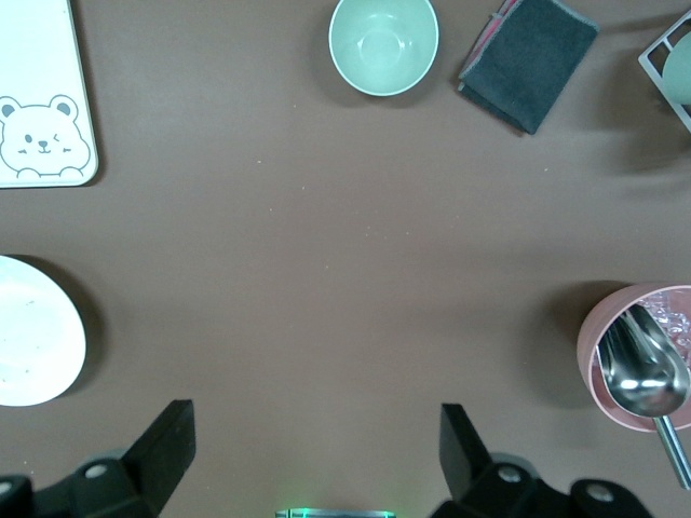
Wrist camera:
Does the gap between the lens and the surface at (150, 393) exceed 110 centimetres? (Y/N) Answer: N
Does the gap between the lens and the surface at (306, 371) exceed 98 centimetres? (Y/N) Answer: N
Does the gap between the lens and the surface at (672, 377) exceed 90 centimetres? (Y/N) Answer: N
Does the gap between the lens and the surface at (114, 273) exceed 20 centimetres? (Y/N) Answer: Y
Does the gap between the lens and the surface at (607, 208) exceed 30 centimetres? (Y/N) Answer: Y
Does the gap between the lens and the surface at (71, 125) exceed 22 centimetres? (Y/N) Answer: Y
